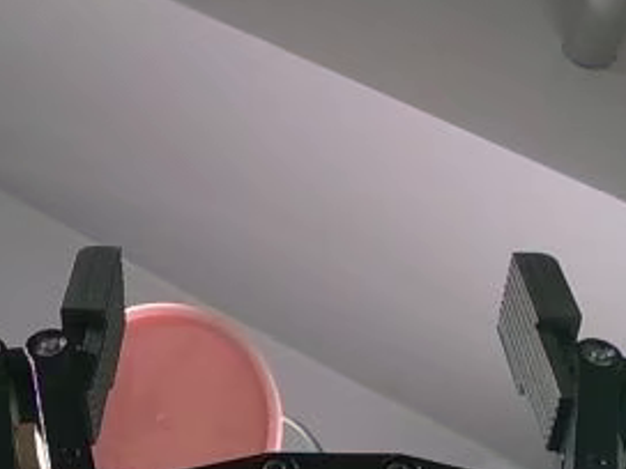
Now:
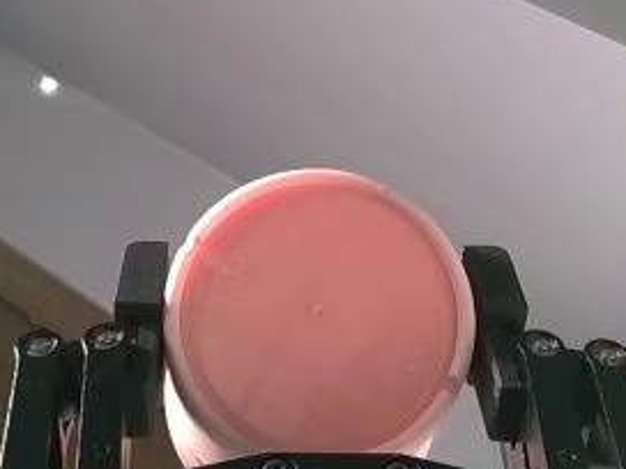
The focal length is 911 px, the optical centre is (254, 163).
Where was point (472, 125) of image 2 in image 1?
[330, 197]
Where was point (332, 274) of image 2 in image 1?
[165, 396]
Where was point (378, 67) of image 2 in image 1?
[241, 145]
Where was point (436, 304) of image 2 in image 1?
[247, 416]
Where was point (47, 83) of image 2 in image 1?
out of view
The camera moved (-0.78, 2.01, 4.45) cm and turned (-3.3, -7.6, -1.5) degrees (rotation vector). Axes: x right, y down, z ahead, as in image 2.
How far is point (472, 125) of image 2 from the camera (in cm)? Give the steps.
Match in image 1: (330, 197)
Lens distortion: small
Without the rotation = (330, 197) rotated by (3.3, 7.6, 1.5) degrees = (453, 148)
Shift in y = 148 - 125 = 23 px
Pixels from centre = 148 - 163 = -15 px
Depth = (focal length × move down - pixels from centre × move ahead) / shift = (911 × 2.01 - (-15) × 4.45) / 23 = (1831.11 - (-66.75)) / 23 = 1897.86 / 23 = 82.5 cm
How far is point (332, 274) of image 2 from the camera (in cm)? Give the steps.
Match in image 1: (165, 396)
Lens distortion: small
Without the rotation = (165, 396) rotated by (3.3, 7.6, 1.5) degrees = (281, 339)
Shift in y = 339 - 274 = 65 px
Pixels from centre = 339 - 163 = 176 px
Depth = (focal length × move down - pixels from centre × move ahead) / shift = (911 × 2.01 - 176 × 4.45) / 65 = (1831.11 - 783.2) / 65 = 1047.91 / 65 = 16.1 cm
